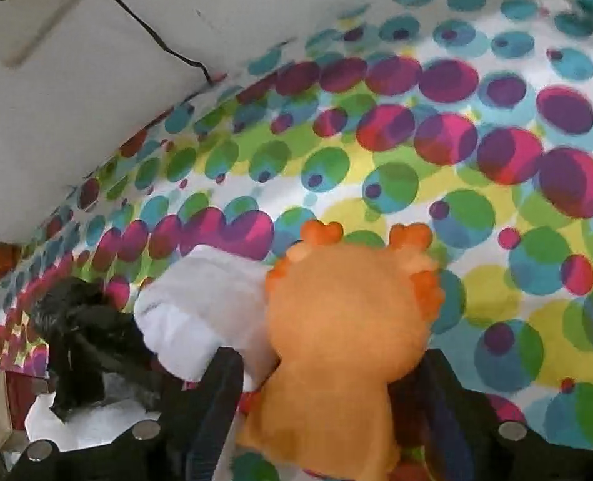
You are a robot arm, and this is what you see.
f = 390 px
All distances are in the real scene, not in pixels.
Question: Give an estimate of the distance between the spot at pixel x=174, y=138 and the spot at pixel x=552, y=231.
Answer: Measured in 3D, the distance from the spot at pixel x=174, y=138 to the spot at pixel x=552, y=231 is 22.9 centimetres.

Question: From where this photo was taken, how far away is the spot at pixel x=192, y=229?
Answer: The range from the camera to the spot at pixel x=192, y=229 is 20.4 centimetres.

Question: how much further is the spot at pixel x=174, y=138 than the spot at pixel x=552, y=231 from the cam
Answer: Measured from the camera, the spot at pixel x=174, y=138 sits behind the spot at pixel x=552, y=231 by 13.1 centimetres.

Question: Estimate the real-world distance between the spot at pixel x=333, y=86 and the spot at pixel x=192, y=229.
Answer: The distance separating the spot at pixel x=333, y=86 and the spot at pixel x=192, y=229 is roughly 10.9 centimetres.

Question: i need the depth for the spot at pixel x=571, y=125
Answer: Measured from the camera, the spot at pixel x=571, y=125 is 12.6 centimetres away.

Question: What's the camera depth reading for the spot at pixel x=20, y=381?
Answer: The scene depth at the spot at pixel x=20, y=381 is 19.6 centimetres.

Question: What's the range from the camera to the spot at pixel x=244, y=157?
Answer: The distance from the camera to the spot at pixel x=244, y=157 comes out to 20.6 centimetres.

